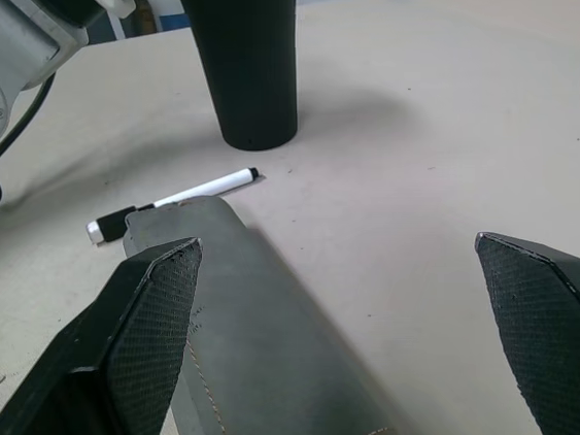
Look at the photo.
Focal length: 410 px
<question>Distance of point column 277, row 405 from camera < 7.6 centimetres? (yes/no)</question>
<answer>No.</answer>
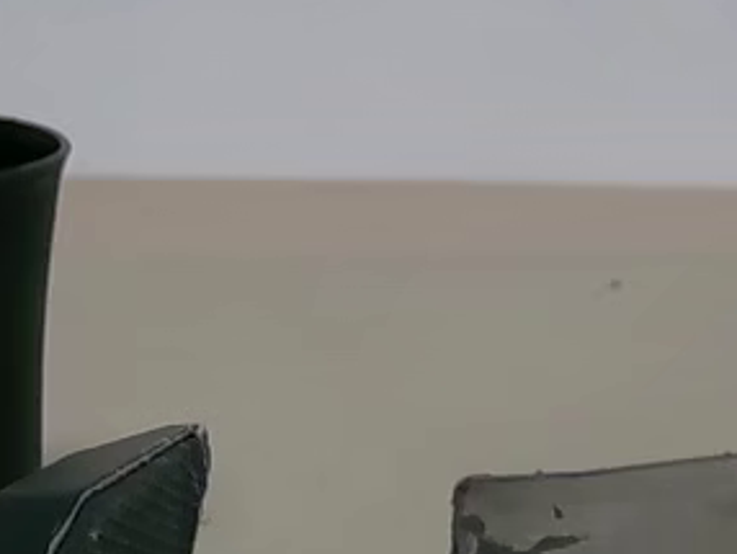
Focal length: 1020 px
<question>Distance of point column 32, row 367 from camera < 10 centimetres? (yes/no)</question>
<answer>No.</answer>
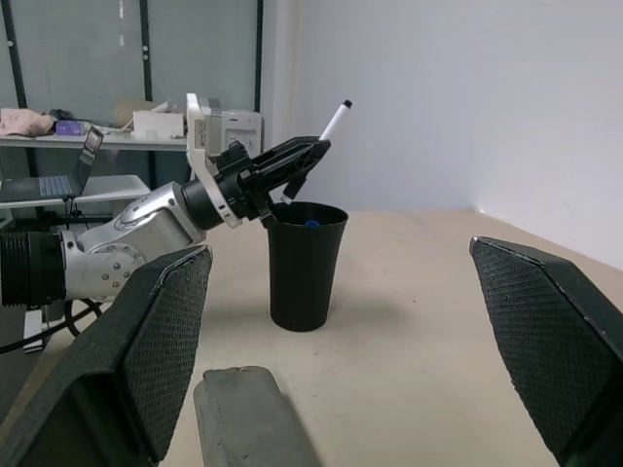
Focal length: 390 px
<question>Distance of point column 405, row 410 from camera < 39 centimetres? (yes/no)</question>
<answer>Yes.</answer>
